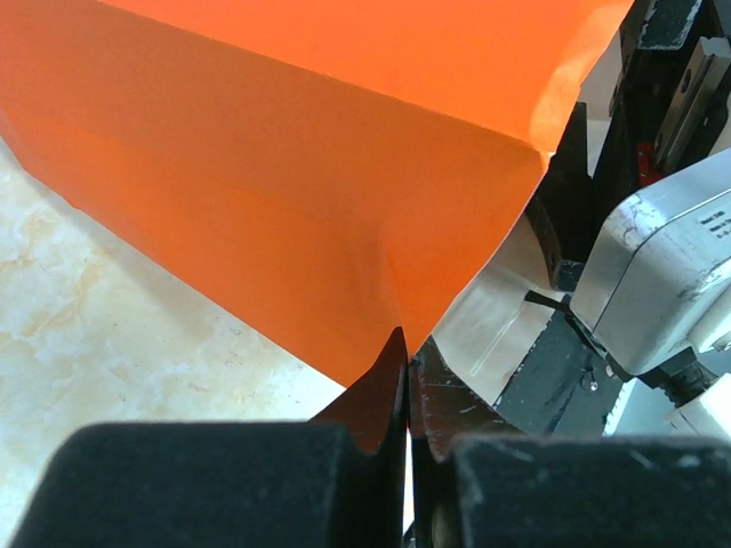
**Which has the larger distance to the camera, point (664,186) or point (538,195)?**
point (538,195)

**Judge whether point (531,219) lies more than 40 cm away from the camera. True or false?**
false

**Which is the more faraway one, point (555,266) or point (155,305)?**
point (155,305)

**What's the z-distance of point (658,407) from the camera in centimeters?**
50.0 cm

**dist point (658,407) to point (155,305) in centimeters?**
49.7 cm

